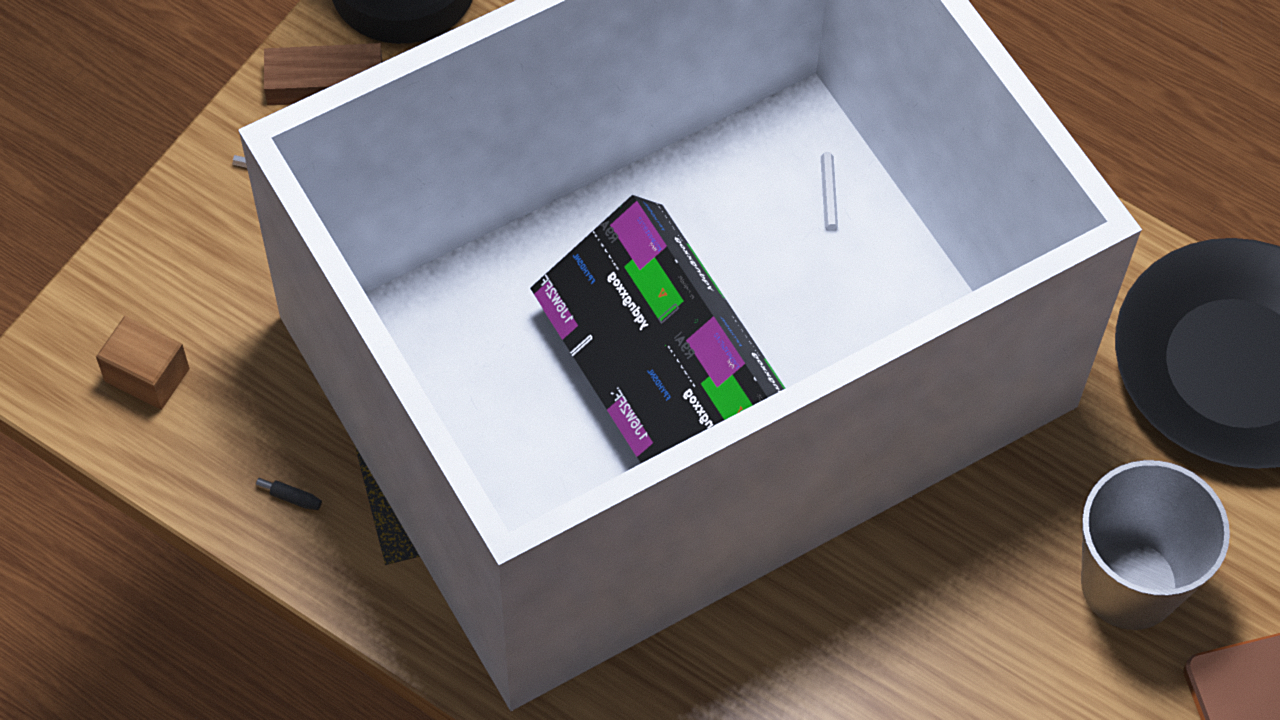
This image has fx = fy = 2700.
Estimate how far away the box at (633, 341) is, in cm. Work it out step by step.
True span ≈ 9.6 cm
Opposite edges: (585, 374), (717, 286)
Span in the image = √((717 − 585)² + (374 − 286)²) = 159 px
Depth = focal length × true span ÷ span in the image = 2700 × 9.6 ÷ 159 = 163.0 cm
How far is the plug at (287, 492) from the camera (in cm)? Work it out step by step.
True span ≈ 4.2 cm
Opposite edges: (256, 481), (320, 505)
Span in the image = √((320 − 256)² + (505 − 481)²) = 68 px
Depth = focal length × true span ÷ span in the image = 2700 × 4.2 ÷ 68 = 166.8 cm
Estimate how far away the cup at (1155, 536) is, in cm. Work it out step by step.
True span ≈ 9.7 cm
Opposite edges: (1152, 625), (1158, 461)
Span in the image = √((1158 − 1152)² + (625 − 461)²) = 164 px
Depth = focal length × true span ÷ span in the image = 2700 × 9.7 ÷ 164 = 159.7 cm
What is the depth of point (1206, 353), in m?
1.686
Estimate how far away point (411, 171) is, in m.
1.604
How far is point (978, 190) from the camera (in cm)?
162.1
